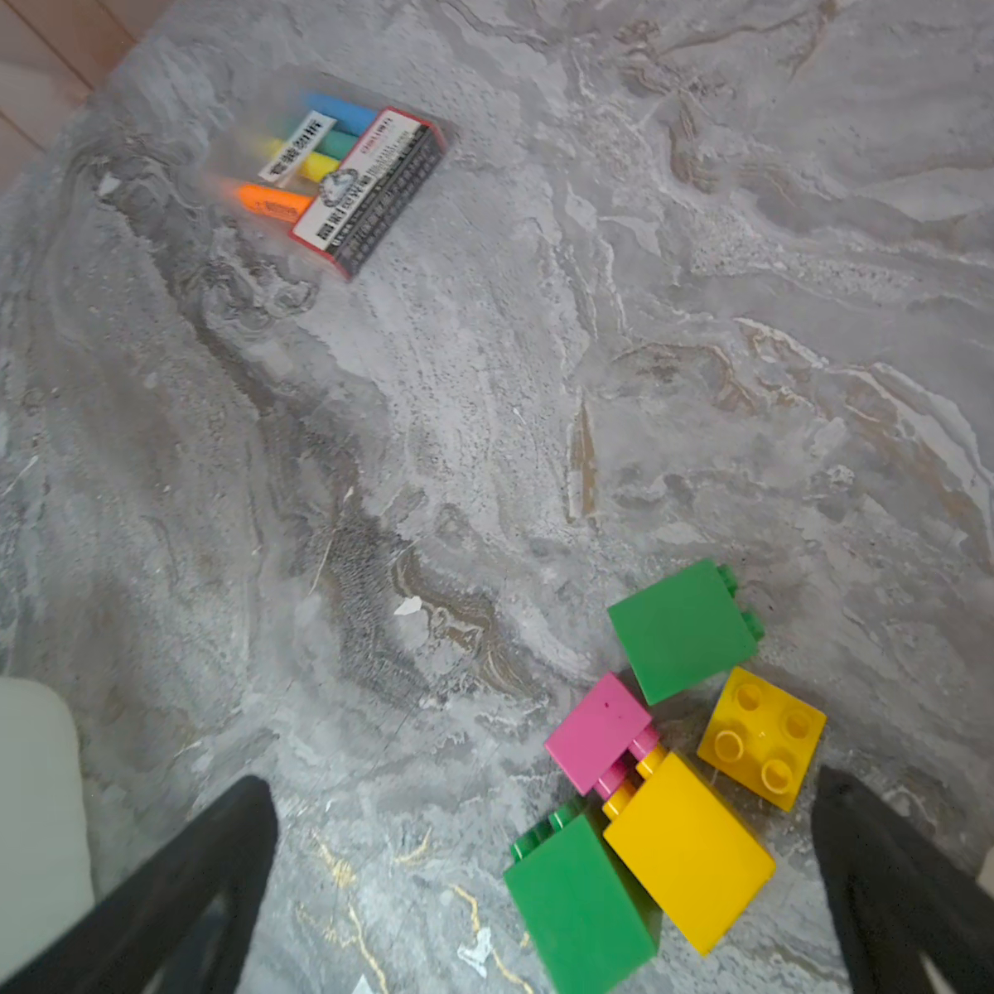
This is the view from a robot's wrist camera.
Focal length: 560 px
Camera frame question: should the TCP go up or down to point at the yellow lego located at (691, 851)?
Down
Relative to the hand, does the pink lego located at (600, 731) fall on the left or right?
Right
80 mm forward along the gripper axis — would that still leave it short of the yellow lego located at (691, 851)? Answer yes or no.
No
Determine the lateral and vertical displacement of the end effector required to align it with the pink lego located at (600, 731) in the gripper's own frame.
21 mm to the right, 58 mm down
